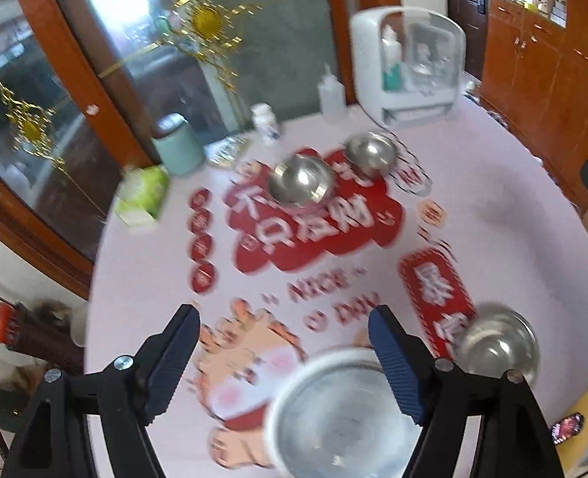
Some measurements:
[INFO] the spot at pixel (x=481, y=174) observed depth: 0.489 meters
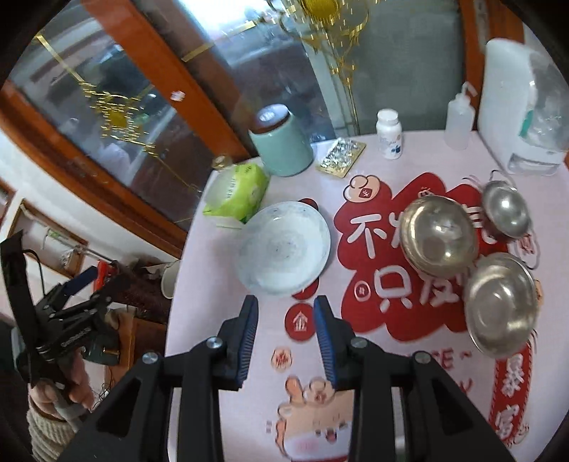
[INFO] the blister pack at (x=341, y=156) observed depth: 0.436 meters
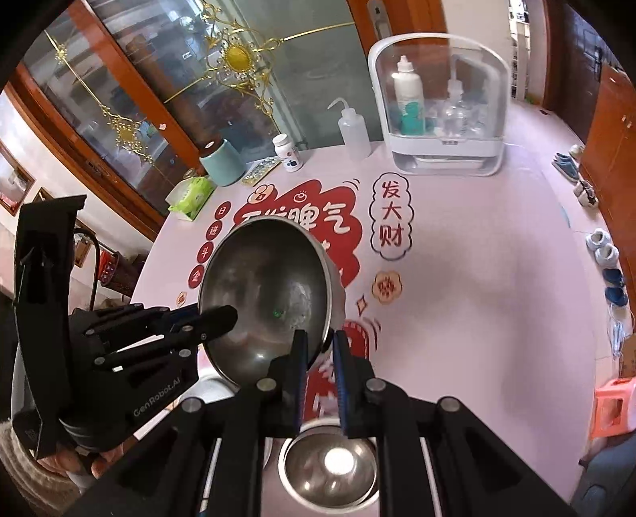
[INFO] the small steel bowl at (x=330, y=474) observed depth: 0.230 meters
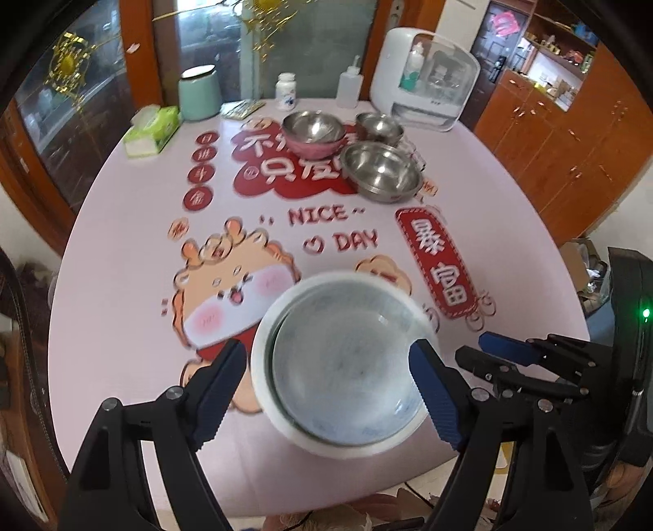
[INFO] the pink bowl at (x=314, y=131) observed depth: 0.439 meters
